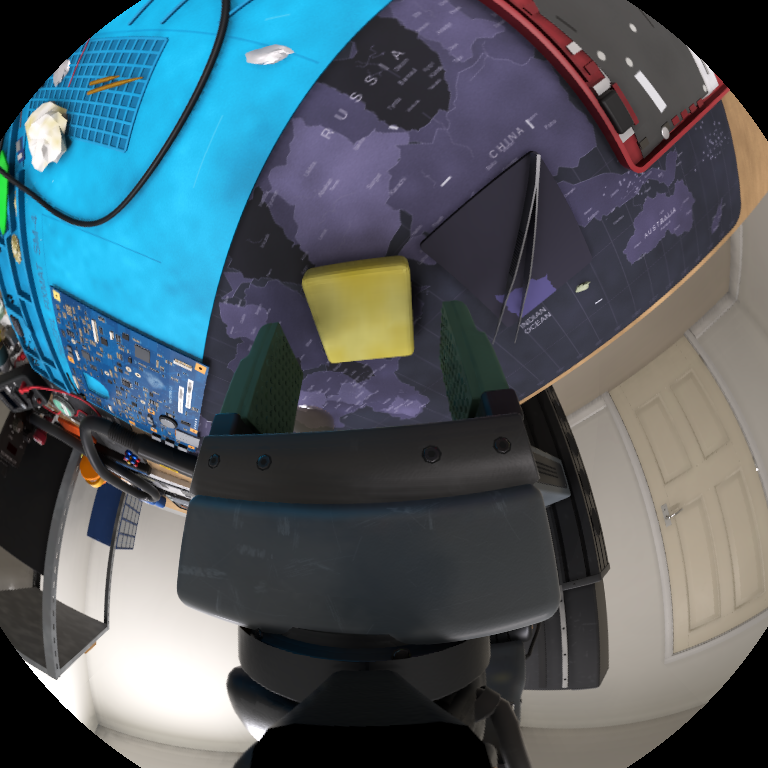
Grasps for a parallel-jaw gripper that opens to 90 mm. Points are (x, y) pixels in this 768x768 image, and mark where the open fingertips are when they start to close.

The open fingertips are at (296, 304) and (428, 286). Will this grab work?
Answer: Yes

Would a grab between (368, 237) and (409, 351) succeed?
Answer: Yes

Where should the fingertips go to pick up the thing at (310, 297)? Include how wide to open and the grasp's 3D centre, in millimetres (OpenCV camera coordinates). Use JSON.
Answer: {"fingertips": [[300, 317], [430, 301]], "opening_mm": 76, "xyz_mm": [-12, -43, 150]}

